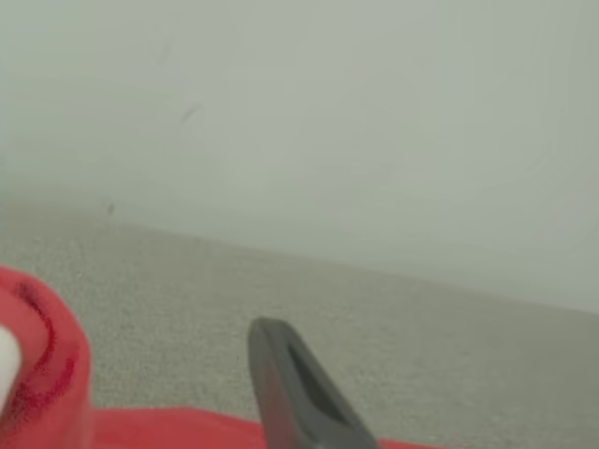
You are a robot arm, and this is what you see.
- camera to pixel (190, 166) distance pls
- around 19.6 inches
- Give me the depth of pixel (129, 335).
- around 9.9 inches
- Give me the range from the camera to pixel (241, 43).
- around 18.1 inches
- Which of these two is further from the camera: pixel (583, 397), pixel (204, 398)?
- pixel (583, 397)
- Which is nearer in depth, pixel (324, 103) or pixel (208, 35)?
- pixel (208, 35)
- Compute the norm of the vector from pixel (208, 35) to pixel (241, 43).
- around 1.0 inches
- distance pixel (190, 166) and pixel (129, 335)
- around 10.3 inches
- Quick check: how far is pixel (204, 398) from pixel (583, 397)?
- around 11.0 inches
